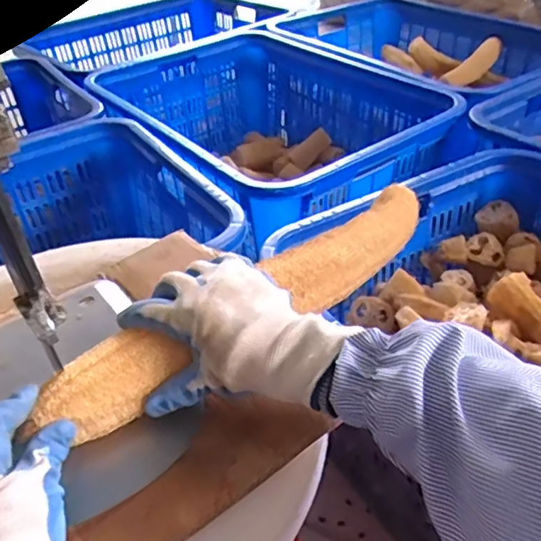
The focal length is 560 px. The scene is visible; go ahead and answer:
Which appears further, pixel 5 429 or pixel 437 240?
pixel 437 240

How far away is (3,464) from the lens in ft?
1.179

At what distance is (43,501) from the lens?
1.146ft

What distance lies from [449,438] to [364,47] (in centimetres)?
200.7

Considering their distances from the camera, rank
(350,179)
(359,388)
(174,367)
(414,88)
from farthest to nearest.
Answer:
1. (414,88)
2. (350,179)
3. (174,367)
4. (359,388)

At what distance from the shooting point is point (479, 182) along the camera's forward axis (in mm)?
1041

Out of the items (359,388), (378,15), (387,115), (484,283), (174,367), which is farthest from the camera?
(378,15)

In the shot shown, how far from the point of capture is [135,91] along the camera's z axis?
1.604 metres

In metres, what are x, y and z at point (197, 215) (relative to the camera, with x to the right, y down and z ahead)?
(-0.134, -0.100, 1.032)

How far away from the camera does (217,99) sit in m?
1.806

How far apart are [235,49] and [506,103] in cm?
85.5

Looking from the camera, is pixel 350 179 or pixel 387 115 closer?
pixel 350 179

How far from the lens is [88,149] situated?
4.067 ft

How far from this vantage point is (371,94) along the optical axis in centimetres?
147.3

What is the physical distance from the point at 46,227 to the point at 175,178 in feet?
1.364

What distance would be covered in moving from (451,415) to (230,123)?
1666 mm

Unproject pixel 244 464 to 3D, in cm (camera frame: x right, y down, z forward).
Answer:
(-2.0, 14.6, 42.5)

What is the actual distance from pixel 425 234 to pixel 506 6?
1598 mm

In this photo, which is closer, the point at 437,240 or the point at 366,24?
the point at 437,240

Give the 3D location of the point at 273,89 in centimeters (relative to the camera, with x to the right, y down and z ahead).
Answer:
(0.9, -58.5, 182.9)

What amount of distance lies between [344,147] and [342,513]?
3.422 feet

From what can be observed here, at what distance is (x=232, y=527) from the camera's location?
0.397m

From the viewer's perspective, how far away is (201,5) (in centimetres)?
218.7
